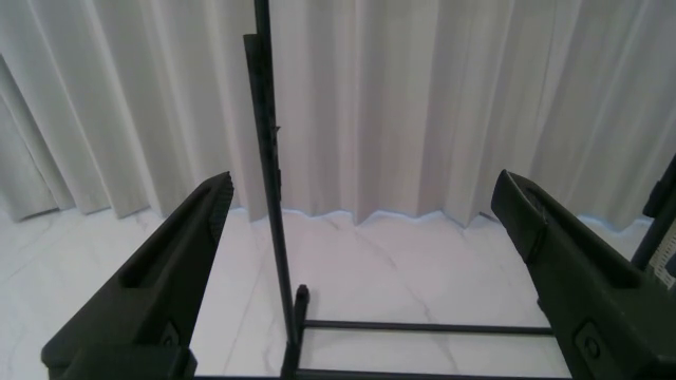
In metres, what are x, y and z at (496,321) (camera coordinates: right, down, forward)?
(0.447, 0.359, 0.953)

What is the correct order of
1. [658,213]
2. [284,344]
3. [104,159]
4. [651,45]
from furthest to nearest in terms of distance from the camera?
[104,159], [651,45], [284,344], [658,213]

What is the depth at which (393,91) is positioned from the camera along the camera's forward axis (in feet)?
3.826

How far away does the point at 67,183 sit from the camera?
4.368 feet

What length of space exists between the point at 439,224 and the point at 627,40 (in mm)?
818

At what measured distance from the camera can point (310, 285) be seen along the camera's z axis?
42.28 inches

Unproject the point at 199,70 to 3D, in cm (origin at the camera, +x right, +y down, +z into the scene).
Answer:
(-46.4, -41.5, 115.3)

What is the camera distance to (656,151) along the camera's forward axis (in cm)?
117.5

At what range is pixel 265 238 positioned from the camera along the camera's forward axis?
4.158ft

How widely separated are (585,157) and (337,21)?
3.219 ft

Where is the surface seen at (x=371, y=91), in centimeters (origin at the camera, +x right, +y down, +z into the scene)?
(11.7, -34.0, 115.1)

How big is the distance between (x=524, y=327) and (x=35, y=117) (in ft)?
5.642

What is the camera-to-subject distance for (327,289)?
1.061 m

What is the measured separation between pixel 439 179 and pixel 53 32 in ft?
4.609

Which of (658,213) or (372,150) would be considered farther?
(372,150)

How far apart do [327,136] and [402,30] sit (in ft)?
1.412

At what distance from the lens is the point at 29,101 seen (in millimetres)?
1186

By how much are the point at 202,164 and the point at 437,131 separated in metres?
0.890

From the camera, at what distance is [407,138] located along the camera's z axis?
1.239m

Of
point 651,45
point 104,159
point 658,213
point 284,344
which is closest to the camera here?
point 658,213

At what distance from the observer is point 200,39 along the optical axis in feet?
3.632

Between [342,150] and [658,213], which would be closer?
[658,213]

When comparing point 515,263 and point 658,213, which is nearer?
point 658,213
